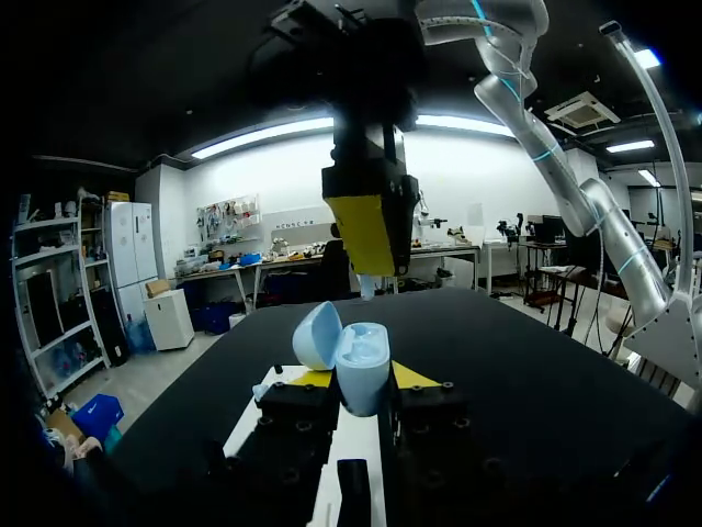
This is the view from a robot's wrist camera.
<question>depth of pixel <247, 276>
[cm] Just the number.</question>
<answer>286</answer>
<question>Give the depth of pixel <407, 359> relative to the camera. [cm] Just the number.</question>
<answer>34</answer>
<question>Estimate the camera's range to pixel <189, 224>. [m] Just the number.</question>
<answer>2.90</answer>
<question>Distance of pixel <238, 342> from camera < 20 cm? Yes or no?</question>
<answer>no</answer>
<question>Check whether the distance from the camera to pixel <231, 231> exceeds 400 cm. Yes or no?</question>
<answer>no</answer>
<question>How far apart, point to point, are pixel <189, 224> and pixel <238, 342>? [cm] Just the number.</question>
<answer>375</answer>
